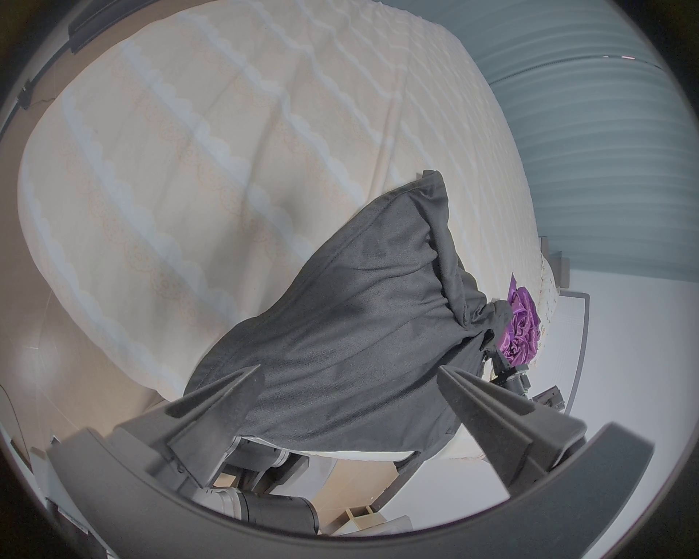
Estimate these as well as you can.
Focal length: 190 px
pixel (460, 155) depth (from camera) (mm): 282
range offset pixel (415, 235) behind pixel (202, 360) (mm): 98
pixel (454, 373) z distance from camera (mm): 79
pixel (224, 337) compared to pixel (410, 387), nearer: pixel (224, 337)
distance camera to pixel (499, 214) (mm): 407
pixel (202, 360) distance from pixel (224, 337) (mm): 25
